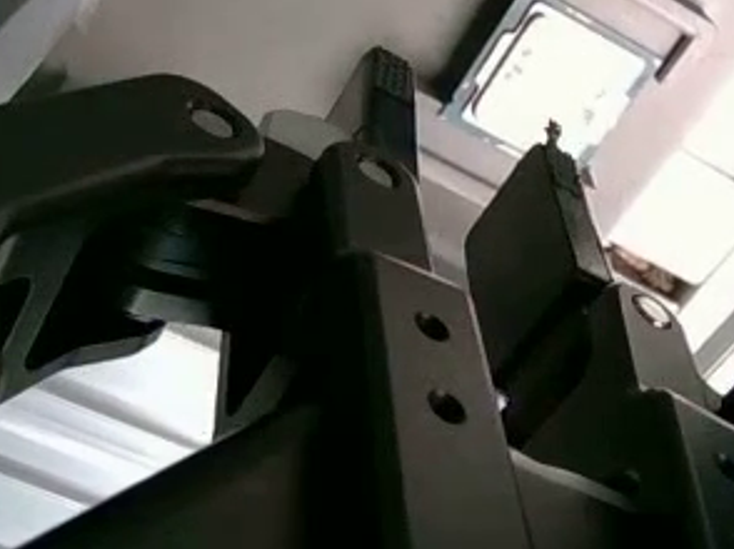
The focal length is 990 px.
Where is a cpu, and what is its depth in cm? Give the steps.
Pixel: (545, 78)
Endpoints: (482, 44), (615, 124)
Span in the image = √((615 - 482)² + (124 - 44)²) = 155 px
Real span ≈ 3.7 cm
Distance = focal length · real span / span in the image = 990 · 3.7 / 155 = 23.6 cm
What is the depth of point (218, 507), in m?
0.07
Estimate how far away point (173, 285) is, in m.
0.11
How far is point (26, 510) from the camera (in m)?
0.32
